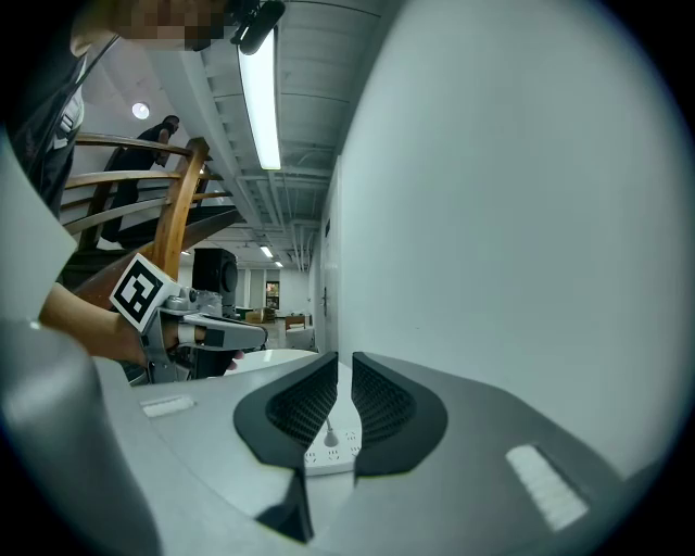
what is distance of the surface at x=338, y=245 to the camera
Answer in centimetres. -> 110.2 cm.
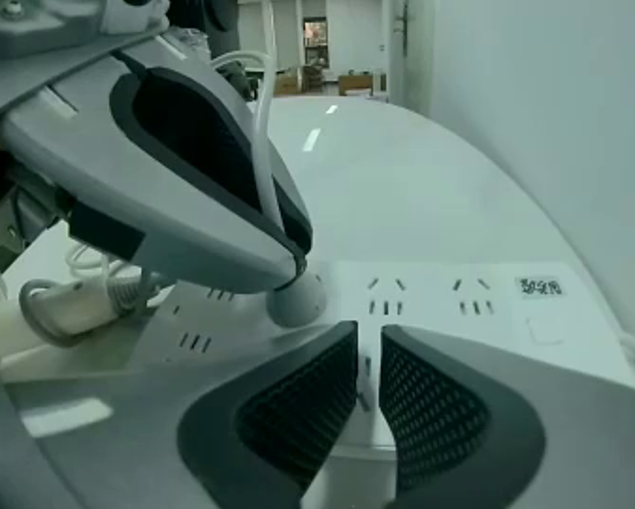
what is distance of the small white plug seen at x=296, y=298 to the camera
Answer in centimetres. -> 13.7 cm.
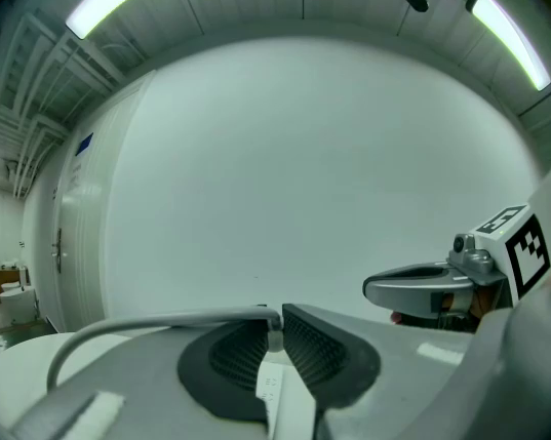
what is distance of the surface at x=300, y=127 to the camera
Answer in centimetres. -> 43.8 cm.
